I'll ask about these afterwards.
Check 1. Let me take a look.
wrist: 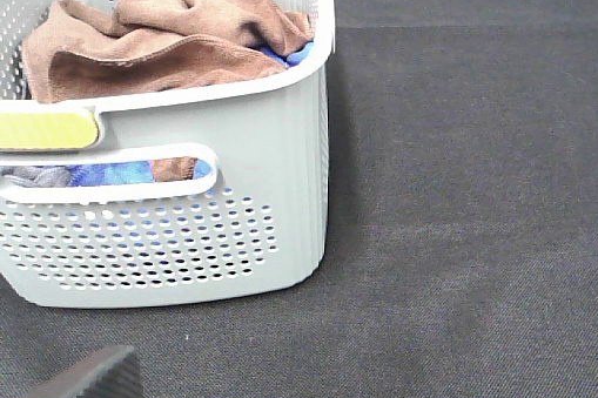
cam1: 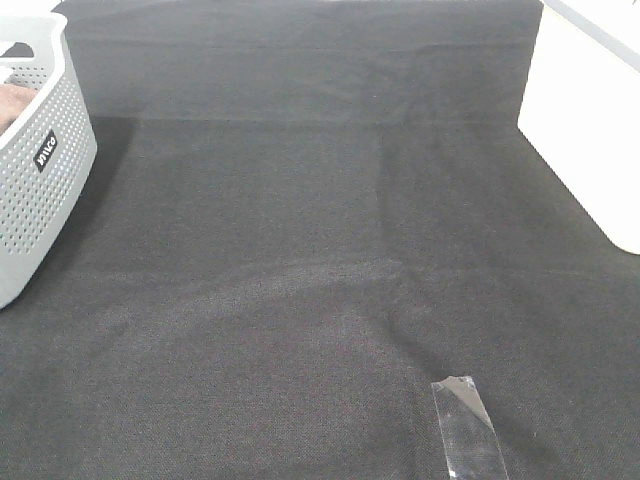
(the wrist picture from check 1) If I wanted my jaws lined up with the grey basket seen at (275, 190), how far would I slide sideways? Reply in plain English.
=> Probably 2.2 inches to the left.
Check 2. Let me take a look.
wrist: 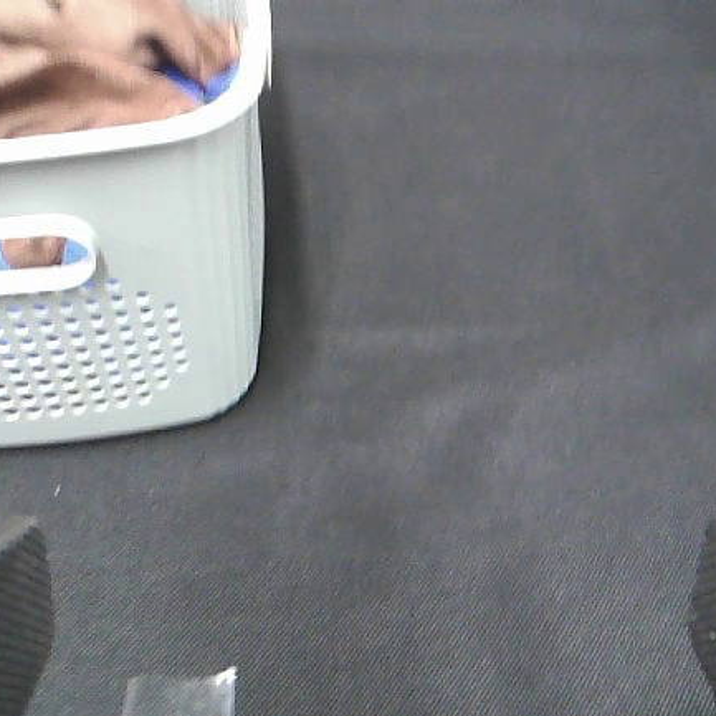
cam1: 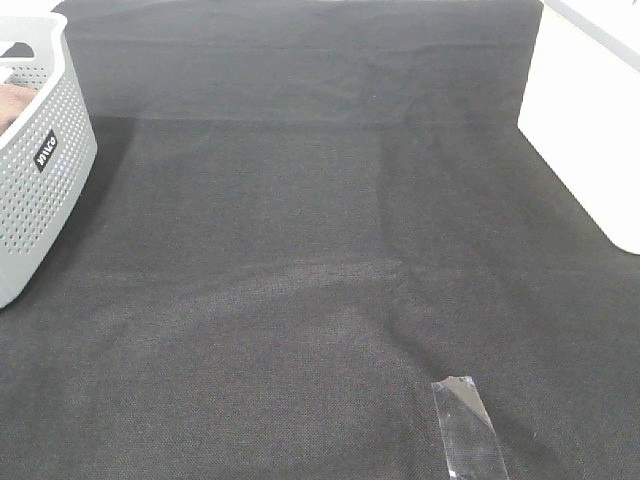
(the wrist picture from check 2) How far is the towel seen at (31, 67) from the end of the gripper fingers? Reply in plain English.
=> Looks like 16.3 inches.
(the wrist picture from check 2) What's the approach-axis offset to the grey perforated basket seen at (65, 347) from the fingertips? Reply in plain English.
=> 9.3 inches more.
